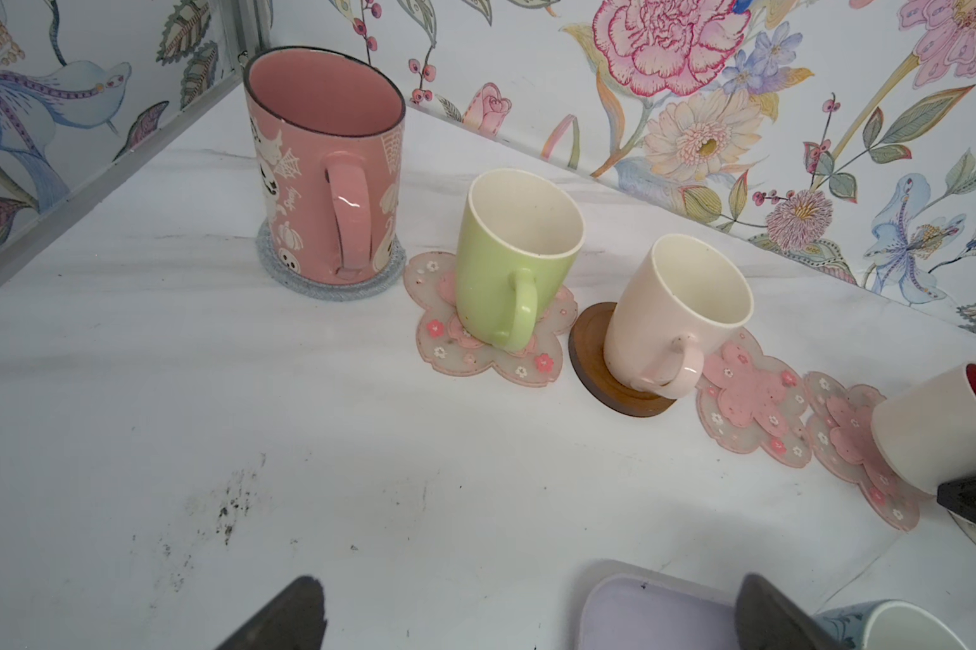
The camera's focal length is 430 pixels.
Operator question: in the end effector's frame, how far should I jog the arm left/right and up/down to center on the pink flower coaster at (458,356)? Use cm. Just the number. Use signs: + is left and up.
+5, -6
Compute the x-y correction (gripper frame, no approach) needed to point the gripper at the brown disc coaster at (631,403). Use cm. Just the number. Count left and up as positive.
-9, -10
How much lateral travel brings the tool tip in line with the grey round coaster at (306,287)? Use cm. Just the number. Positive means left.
+16
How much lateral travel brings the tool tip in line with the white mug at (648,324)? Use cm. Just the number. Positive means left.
-9
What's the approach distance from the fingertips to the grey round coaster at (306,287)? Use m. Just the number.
0.25
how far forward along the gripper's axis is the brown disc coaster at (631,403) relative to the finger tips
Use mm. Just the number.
236
